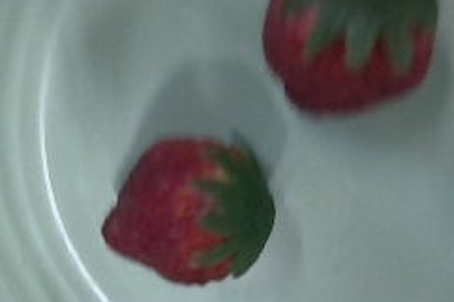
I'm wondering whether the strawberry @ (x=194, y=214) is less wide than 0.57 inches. No
